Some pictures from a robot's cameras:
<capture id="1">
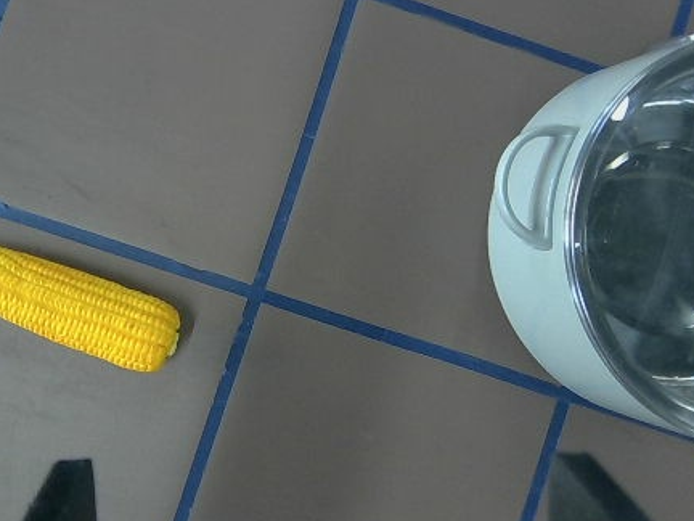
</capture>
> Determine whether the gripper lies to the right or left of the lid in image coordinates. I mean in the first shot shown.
left
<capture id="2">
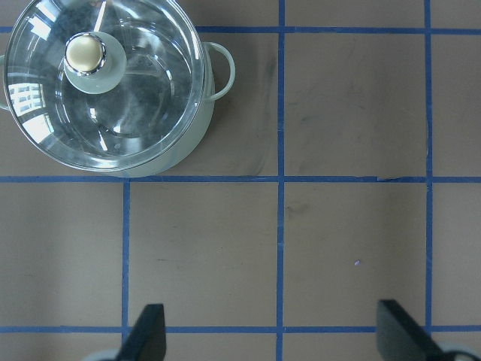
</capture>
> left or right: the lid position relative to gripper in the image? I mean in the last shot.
left
